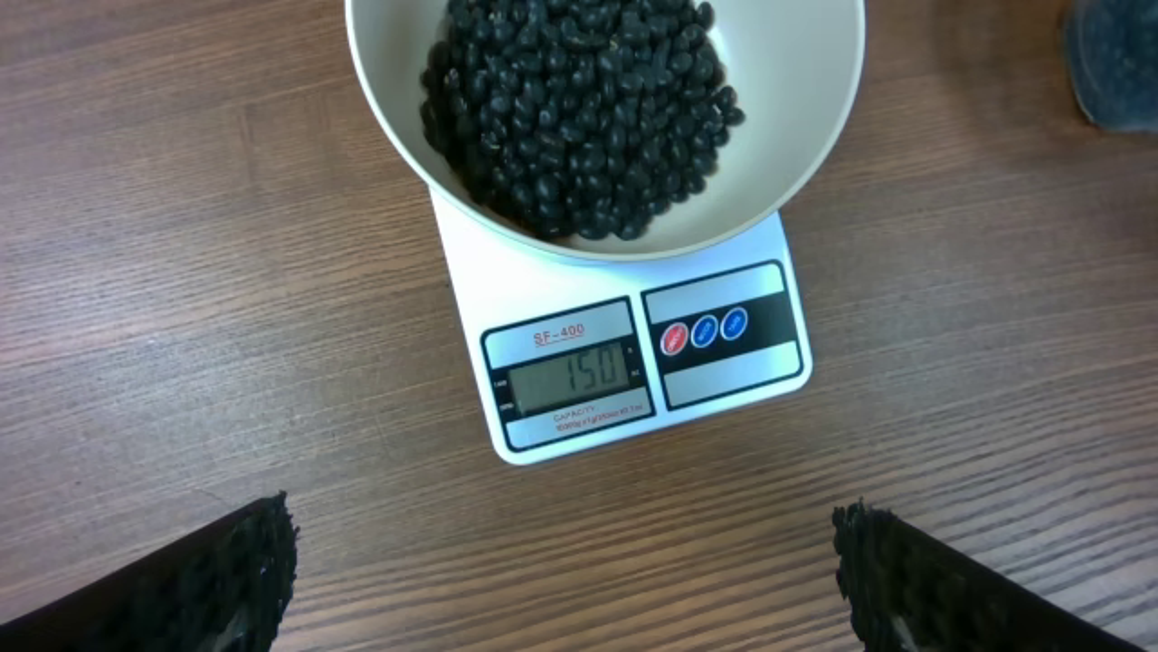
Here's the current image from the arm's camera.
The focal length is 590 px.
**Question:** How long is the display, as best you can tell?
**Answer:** Roughly 0.050 m

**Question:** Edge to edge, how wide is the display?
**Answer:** Roughly 0.021 m

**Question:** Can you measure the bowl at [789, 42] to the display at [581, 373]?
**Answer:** Roughly 0.158 m

